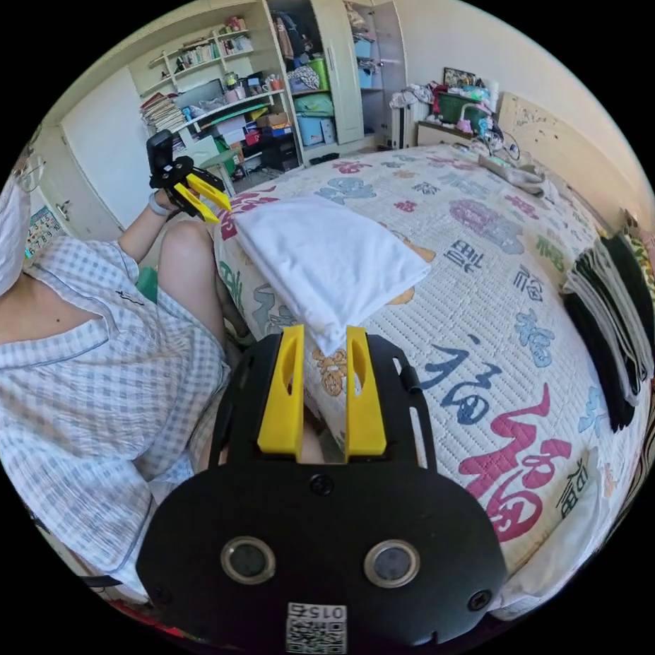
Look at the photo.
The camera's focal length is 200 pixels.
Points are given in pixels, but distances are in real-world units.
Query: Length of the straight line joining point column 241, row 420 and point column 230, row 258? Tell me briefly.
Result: Straight-line distance, point column 241, row 420 to point column 230, row 258: 38.1cm.
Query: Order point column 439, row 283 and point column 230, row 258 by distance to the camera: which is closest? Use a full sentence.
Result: In this photo, of point column 439, row 283 and point column 230, row 258, the one closer to the camera is point column 439, row 283.
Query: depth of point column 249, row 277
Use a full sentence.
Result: Relative to the camera, point column 249, row 277 sits at a depth of 32.8cm.
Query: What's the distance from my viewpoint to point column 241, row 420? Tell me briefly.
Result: The depth of point column 241, row 420 is 6.4cm.
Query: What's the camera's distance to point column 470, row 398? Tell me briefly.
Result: Point column 470, row 398 is at a depth of 16.6cm.
